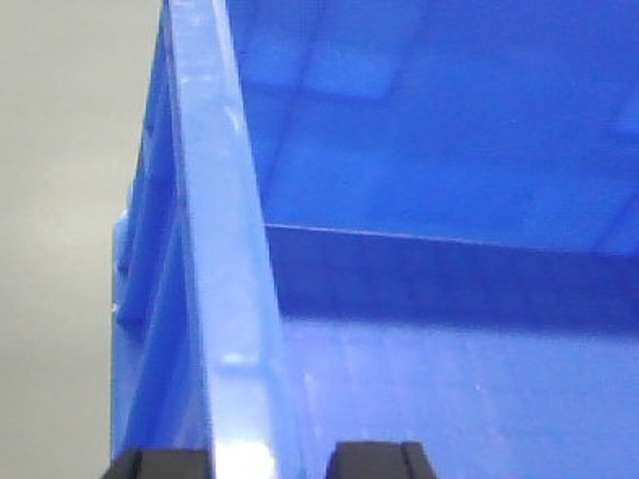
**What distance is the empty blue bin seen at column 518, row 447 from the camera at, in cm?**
34.7

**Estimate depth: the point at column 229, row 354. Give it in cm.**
10.4

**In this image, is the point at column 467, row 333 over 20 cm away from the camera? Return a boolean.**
True

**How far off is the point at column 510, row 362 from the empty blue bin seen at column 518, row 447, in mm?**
42

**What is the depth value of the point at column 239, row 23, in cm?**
30.9

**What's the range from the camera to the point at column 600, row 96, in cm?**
36.0

